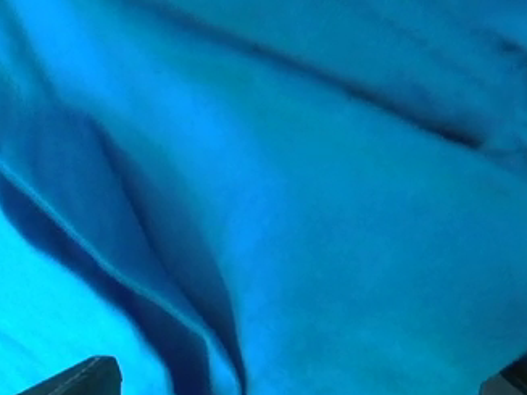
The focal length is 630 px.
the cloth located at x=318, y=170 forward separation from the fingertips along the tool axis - 2 centimeters.
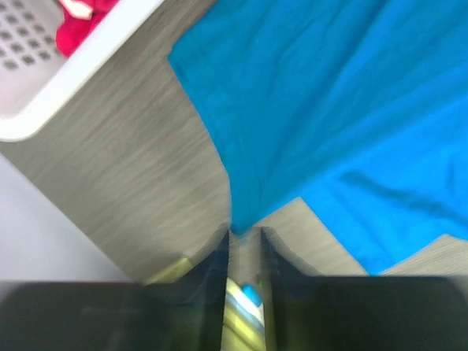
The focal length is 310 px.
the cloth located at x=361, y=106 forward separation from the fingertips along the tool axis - 12 centimeters.
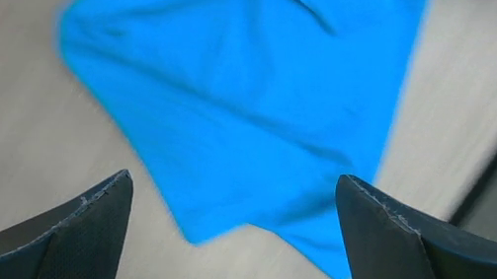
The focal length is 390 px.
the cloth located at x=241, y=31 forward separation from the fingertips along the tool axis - 21 centimeters.
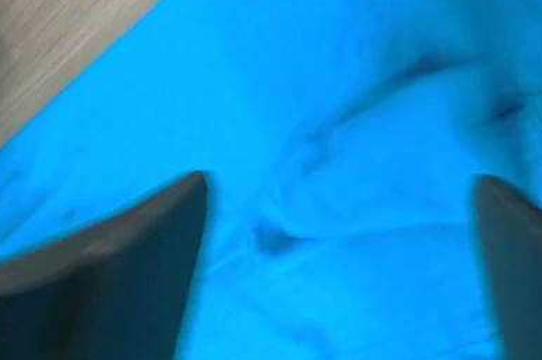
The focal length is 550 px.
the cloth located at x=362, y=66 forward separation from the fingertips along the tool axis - 12 centimeters.
